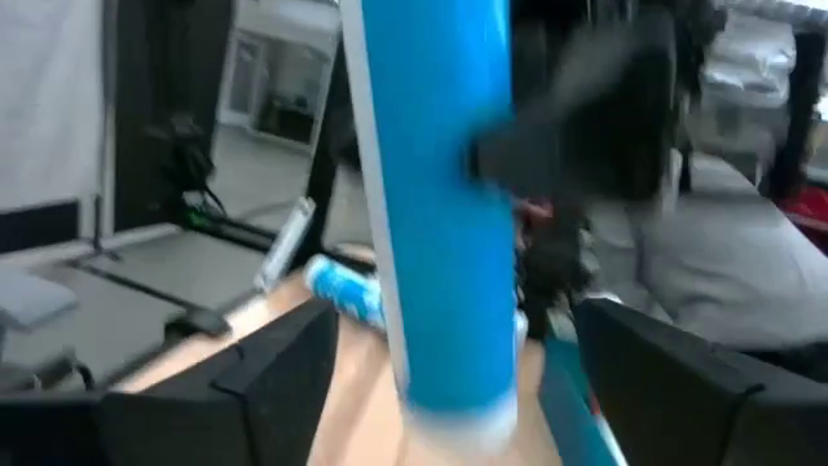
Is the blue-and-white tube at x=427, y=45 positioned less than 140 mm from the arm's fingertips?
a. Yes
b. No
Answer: a.
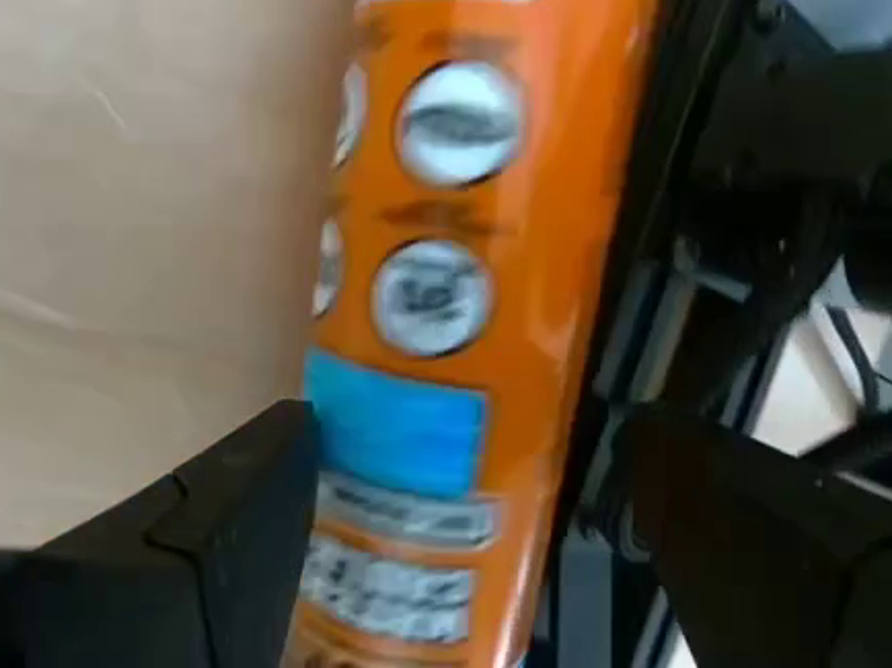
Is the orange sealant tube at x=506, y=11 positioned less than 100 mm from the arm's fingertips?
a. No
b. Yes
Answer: b.
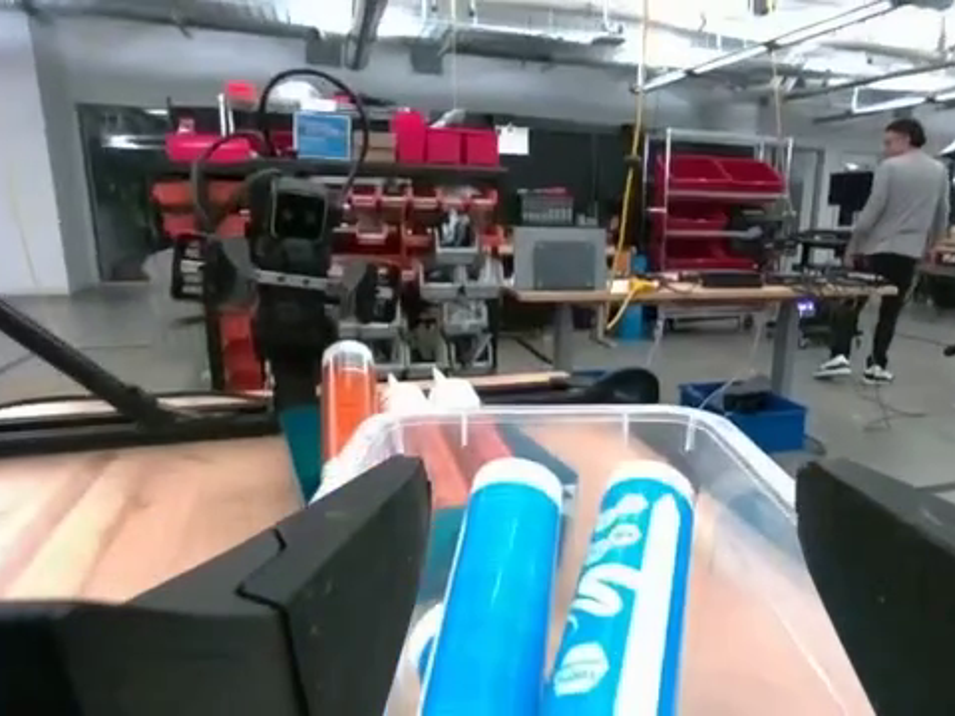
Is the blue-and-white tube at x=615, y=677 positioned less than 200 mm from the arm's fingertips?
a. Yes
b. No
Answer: a.
